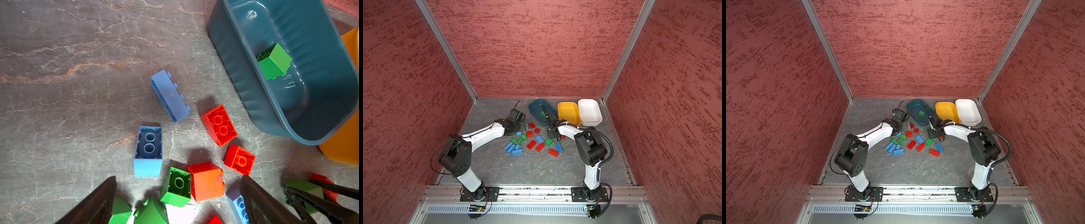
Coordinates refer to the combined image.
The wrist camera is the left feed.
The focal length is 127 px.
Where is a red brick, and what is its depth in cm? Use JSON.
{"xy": [207, 181], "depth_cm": 15.9}
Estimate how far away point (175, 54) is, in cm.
20.2
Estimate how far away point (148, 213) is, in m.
0.151
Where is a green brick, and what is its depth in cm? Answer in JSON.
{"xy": [176, 186], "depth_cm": 15.9}
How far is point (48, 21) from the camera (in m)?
0.168
